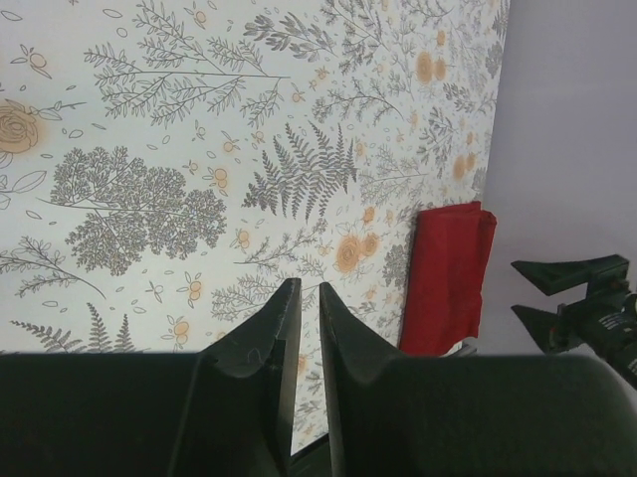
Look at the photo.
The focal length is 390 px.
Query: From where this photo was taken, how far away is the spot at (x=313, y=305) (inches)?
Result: Roughly 17 in.
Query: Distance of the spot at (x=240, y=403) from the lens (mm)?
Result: Looks like 47 mm.
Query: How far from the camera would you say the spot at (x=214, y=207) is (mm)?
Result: Roughly 325 mm.
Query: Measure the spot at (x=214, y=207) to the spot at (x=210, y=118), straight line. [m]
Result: Approximately 0.07 m.
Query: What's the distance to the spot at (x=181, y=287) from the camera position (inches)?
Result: I'd estimate 12 in.
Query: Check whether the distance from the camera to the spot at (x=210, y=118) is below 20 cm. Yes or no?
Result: no
